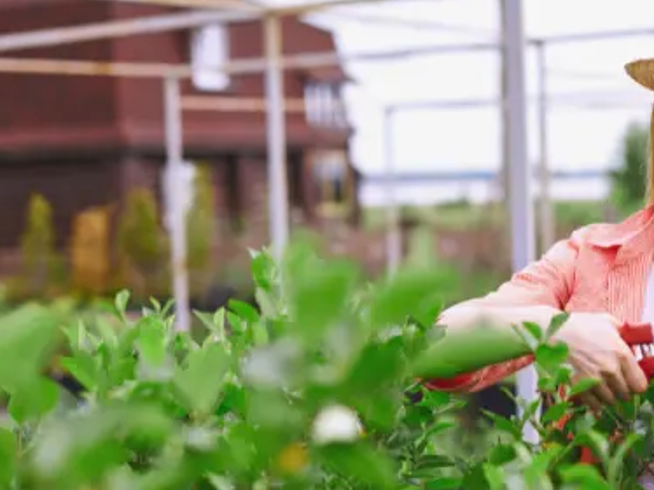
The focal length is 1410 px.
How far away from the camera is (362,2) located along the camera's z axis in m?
6.46

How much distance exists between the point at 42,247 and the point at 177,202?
9.68m

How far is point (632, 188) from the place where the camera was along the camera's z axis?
27.4 m

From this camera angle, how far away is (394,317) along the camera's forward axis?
2.48ft

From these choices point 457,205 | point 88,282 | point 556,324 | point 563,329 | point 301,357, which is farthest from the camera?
point 457,205

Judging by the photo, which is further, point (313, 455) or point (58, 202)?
point (58, 202)

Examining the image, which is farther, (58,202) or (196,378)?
(58,202)

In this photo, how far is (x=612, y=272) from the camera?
218 centimetres

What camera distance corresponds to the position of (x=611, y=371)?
1.31 m

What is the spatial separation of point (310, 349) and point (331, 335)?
0.04m

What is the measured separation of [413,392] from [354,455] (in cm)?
77

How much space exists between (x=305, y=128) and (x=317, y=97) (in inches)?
70.6

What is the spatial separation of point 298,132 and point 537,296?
85.2ft

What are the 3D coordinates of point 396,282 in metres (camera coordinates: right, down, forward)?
(0.04, 0.02, 0.74)

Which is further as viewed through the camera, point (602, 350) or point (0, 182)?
point (0, 182)

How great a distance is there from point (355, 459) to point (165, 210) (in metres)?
23.7

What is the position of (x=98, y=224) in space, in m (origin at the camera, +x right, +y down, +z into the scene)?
(-3.17, -0.28, 19.76)

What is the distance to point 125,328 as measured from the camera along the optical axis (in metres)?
1.49

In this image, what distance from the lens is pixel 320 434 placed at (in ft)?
2.69

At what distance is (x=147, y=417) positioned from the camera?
2.50 feet

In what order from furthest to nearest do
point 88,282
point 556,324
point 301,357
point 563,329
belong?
point 88,282, point 563,329, point 556,324, point 301,357

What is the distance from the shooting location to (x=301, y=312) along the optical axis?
72 centimetres

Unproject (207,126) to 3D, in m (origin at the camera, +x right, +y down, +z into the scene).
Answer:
(-2.23, -2.20, 26.51)
